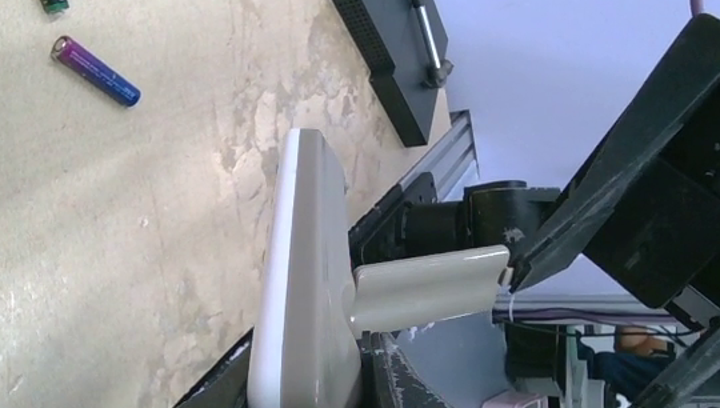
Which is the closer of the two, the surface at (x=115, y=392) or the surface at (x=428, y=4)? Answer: Looking at the surface at (x=115, y=392) and the surface at (x=428, y=4), the camera sits closer to the surface at (x=115, y=392).
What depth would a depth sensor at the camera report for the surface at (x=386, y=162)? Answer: The depth of the surface at (x=386, y=162) is 57.2 centimetres.
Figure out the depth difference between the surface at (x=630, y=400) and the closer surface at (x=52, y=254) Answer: With the surface at (x=52, y=254) set to zero depth, the surface at (x=630, y=400) sits at 115.8 centimetres.
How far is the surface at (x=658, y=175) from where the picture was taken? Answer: From the viewpoint of this photo, the surface at (x=658, y=175) is 22.7 centimetres away.
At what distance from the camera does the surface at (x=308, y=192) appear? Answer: Relative to the camera, the surface at (x=308, y=192) sits at a depth of 16.0 centimetres.
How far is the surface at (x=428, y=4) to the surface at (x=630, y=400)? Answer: Measured point to point, the surface at (x=428, y=4) and the surface at (x=630, y=400) are 121.8 centimetres apart.
